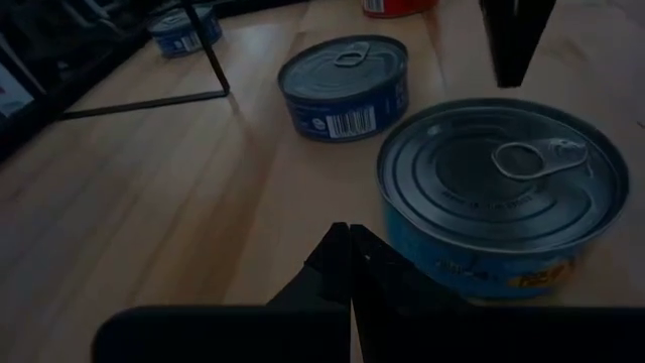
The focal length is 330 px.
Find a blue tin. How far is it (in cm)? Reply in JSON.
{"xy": [345, 86], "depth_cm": 19.2}
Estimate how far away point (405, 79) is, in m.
0.201
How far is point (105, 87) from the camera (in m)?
0.369
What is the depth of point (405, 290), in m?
0.063
